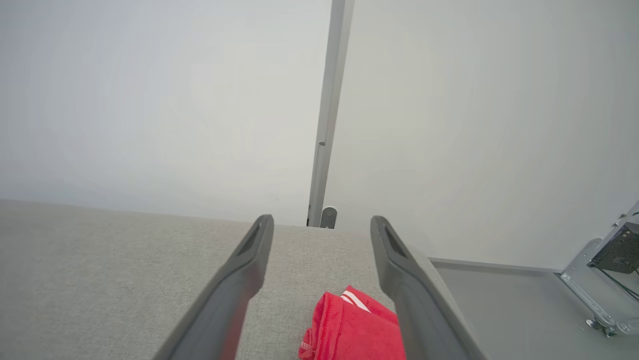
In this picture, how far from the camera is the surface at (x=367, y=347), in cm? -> 22.7 cm
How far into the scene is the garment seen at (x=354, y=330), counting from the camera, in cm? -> 23.7 cm
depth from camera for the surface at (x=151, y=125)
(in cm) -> 52.8 cm
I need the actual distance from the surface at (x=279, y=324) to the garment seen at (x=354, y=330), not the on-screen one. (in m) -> 0.091 m
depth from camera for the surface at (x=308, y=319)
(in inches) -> 11.3 in
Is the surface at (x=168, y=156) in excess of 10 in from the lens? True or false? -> true
